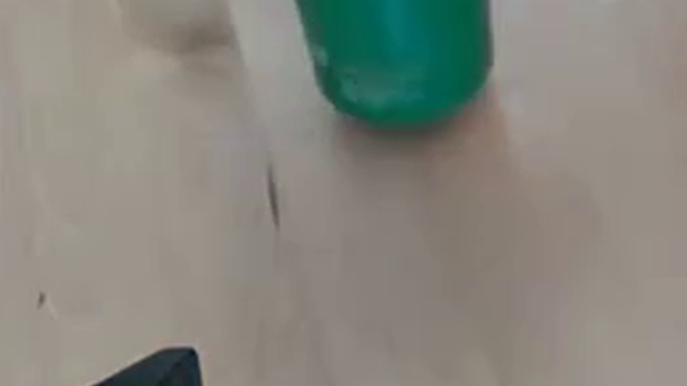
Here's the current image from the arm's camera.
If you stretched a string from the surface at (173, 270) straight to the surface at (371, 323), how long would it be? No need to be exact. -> Roughly 8 centimeters.
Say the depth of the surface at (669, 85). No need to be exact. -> Approximately 31 centimeters.
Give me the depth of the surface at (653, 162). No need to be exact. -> It's roughly 29 centimeters from the lens.
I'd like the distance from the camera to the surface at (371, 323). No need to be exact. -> Maybe 28 centimeters.
